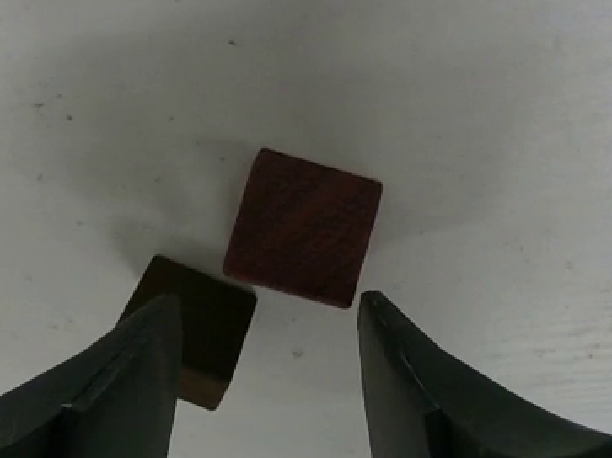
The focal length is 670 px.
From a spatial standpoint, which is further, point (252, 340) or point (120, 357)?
point (252, 340)

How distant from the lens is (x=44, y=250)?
17.9 centimetres

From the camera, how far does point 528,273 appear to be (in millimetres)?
158

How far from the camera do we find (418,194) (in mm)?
150

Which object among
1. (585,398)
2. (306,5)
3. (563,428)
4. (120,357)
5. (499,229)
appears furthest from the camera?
(585,398)

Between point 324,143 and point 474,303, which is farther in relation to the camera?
point 474,303

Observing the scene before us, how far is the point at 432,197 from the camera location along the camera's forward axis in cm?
15.0

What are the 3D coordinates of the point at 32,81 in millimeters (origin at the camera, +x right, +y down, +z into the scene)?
(-61, -33, 147)

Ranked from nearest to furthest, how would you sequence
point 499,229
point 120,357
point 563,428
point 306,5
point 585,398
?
point 563,428 → point 120,357 → point 306,5 → point 499,229 → point 585,398

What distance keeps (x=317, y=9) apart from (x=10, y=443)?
9.4 centimetres

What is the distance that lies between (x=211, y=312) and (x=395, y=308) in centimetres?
5.6

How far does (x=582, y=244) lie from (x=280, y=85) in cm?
7.7

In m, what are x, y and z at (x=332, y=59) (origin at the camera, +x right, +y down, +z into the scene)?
(0.005, -0.034, 0.134)

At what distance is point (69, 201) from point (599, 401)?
0.490 ft

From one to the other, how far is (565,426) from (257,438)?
0.507 ft

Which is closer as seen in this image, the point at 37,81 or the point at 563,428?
the point at 563,428

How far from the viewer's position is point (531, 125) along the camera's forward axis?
0.14m

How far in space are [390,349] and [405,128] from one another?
2.02 inches

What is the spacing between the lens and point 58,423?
0.261 ft

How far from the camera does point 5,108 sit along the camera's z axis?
153 mm

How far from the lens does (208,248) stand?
0.556 feet

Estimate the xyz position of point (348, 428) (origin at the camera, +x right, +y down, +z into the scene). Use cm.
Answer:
(1.3, 6.1, 20.5)

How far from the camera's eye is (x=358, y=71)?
0.13 metres
